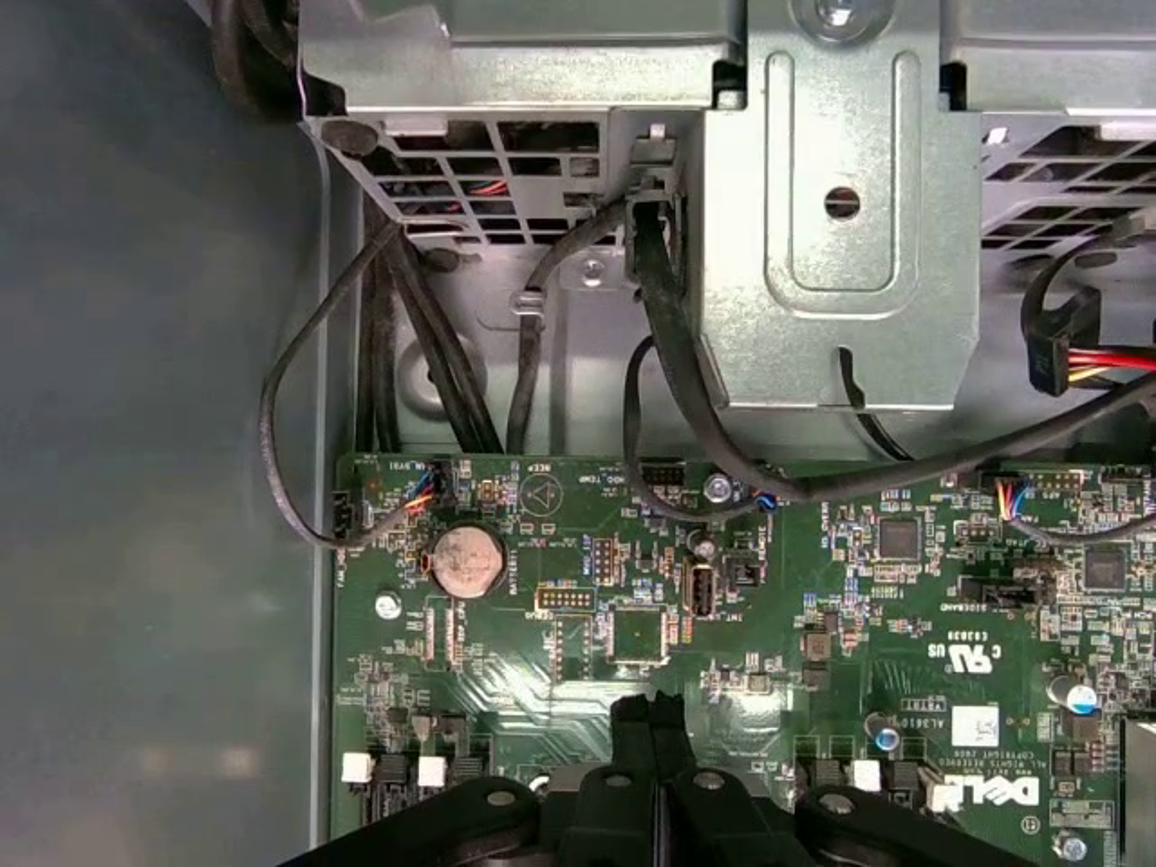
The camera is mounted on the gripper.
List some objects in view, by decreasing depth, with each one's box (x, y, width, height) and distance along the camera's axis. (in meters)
black cable: [370, 258, 31, 195]; 0.223 m
silver screw: [582, 258, 23, 29]; 0.218 m
black cable: [388, 240, 94, 213]; 0.217 m
black cable: [397, 242, 105, 211]; 0.215 m
black cable: [838, 347, 76, 114]; 0.207 m
silver screw: [374, 591, 29, 30]; 0.206 m
silver screw: [704, 473, 29, 31]; 0.203 m
green circuit board: [332, 455, 824, 410]; 0.203 m
black cable: [1006, 513, 150, 34]; 0.193 m
black cable: [506, 200, 119, 253]; 0.191 m
black cable: [210, 0, 92, 123]; 0.142 m
black cable: [634, 206, 522, 296]; 0.132 m

